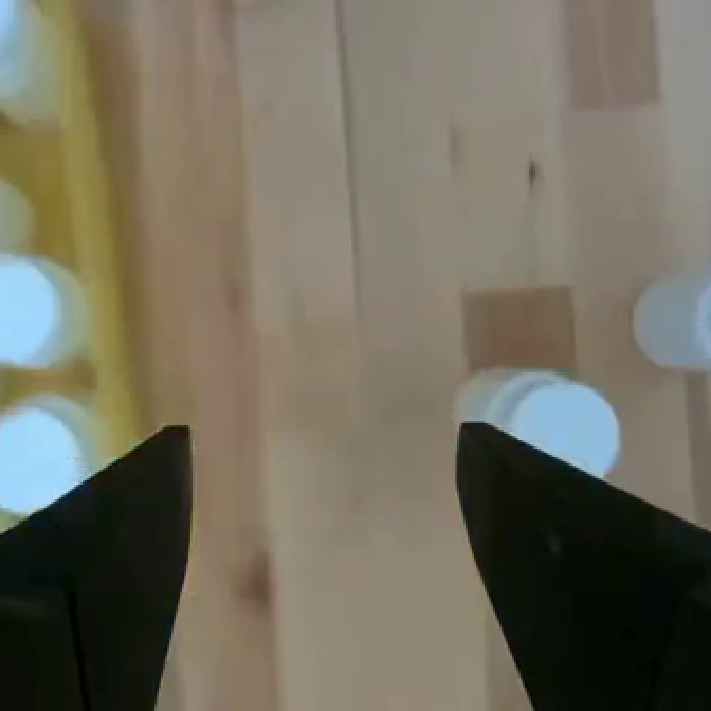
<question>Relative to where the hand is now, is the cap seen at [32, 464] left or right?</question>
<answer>Left</answer>
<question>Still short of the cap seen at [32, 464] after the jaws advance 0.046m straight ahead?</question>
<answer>Yes</answer>
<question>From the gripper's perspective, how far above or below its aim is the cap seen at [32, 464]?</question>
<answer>0.060m down</answer>
